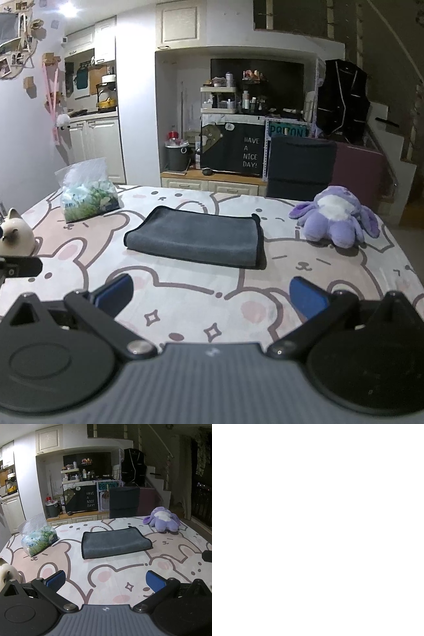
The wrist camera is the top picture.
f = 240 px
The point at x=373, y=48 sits 1401 mm from the camera.
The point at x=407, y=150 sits 1710 mm from the camera.
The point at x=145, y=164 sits 2403 mm from the camera.
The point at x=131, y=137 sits 2286 mm from the camera.
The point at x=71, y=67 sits 2447 mm from the camera.
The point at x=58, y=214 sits 660 mm from the camera.
